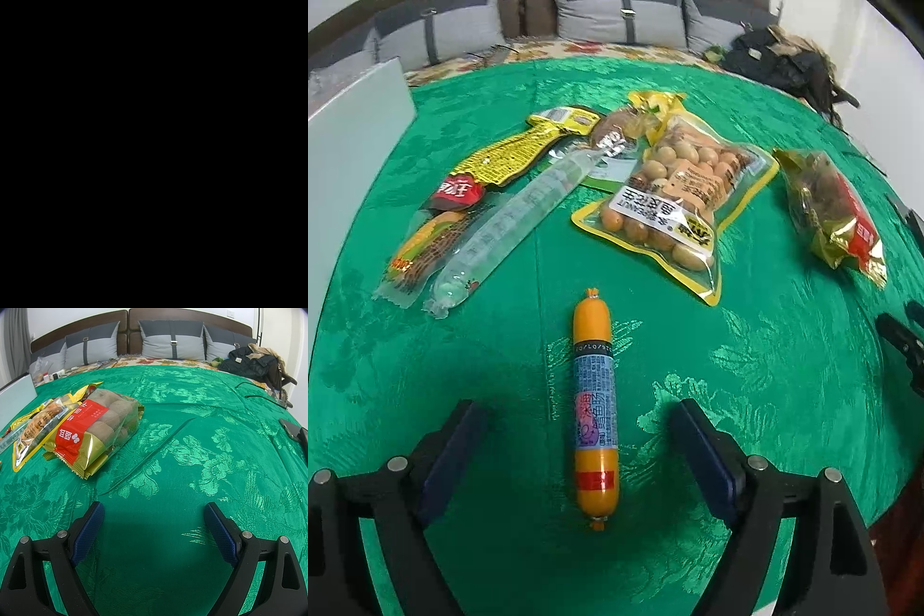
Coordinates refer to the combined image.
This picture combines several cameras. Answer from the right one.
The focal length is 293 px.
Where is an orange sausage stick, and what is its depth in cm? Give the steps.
Pixel: (595, 412)
Opposite edges: (575, 409), (616, 409)
Apparent size = 616 − 575 = 41 px
Real size ≈ 1.6 cm
Depth = focal length × real size ÷ apparent size = 293 × 1.6 ÷ 41 = 11.4 cm
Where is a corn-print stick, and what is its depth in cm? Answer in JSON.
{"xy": [425, 251], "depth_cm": 13.5}
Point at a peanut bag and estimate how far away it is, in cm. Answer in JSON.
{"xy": [675, 199], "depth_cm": 14.2}
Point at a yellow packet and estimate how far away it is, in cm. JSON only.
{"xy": [510, 157], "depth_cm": 18.4}
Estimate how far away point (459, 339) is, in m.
0.134
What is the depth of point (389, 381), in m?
0.124
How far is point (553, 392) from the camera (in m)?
0.123
